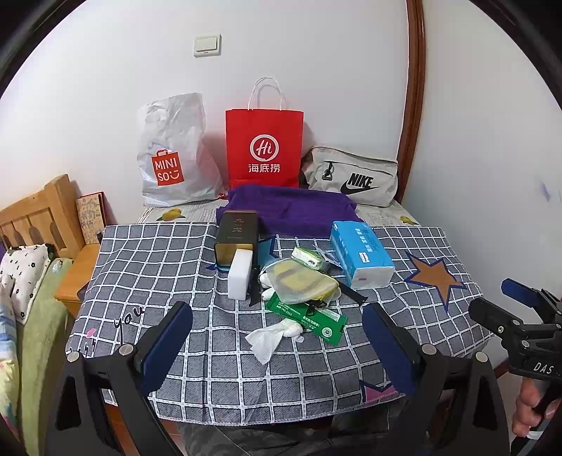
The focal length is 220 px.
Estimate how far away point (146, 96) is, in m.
0.511
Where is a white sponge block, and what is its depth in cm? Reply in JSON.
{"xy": [241, 274], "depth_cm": 33.0}
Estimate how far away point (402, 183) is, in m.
0.827
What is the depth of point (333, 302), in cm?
35.5
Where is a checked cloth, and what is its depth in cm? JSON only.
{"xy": [169, 267], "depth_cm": 39.7}
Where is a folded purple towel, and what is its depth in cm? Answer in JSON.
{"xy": [292, 207], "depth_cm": 61.6}
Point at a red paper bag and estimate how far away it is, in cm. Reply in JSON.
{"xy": [264, 147], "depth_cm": 59.6}
